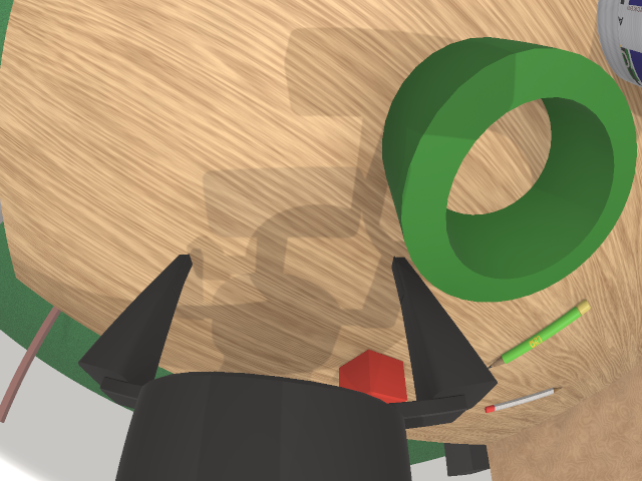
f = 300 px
Q: Identify the one closer to the camera: the block at <375, 377> or the pencil at <521, 400>.
A: the block
Q: Identify the one closer to the camera: the pen at <543, 334> or point <95, 75>.
A: point <95, 75>
Q: Identify the one closer to the camera: point <159, 205> or point <217, 19>.
A: point <217, 19>
